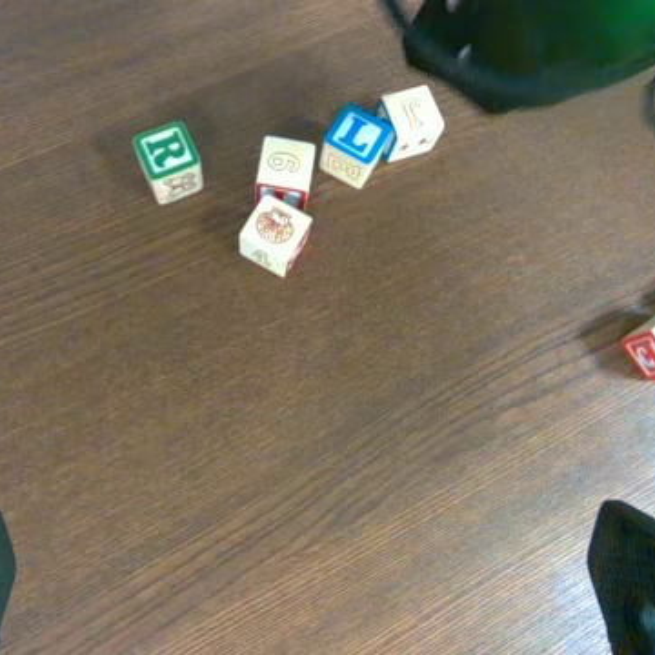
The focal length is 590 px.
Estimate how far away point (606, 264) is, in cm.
37.0
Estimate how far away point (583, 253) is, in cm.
37.0
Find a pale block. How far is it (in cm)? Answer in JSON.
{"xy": [273, 237], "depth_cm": 32.2}
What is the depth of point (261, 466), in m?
0.321
